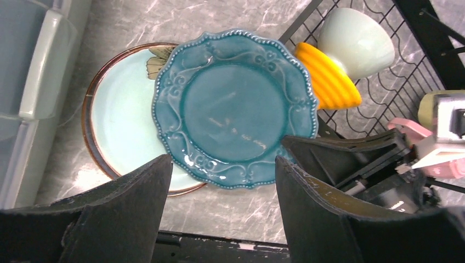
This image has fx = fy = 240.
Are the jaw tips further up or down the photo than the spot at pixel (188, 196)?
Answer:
Up.
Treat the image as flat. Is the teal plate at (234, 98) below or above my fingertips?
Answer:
Above.
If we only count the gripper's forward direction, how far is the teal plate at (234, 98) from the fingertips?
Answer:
Roughly 0.140 m.
